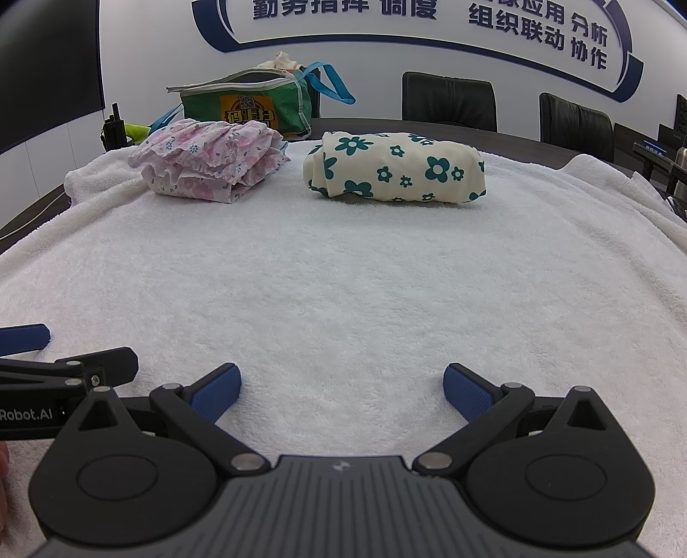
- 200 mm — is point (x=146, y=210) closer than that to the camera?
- no
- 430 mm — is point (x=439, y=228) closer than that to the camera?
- yes
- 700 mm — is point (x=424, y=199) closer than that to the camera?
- yes
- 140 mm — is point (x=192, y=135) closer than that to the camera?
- no
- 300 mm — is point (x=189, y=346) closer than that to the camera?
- yes
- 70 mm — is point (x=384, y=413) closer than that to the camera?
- no
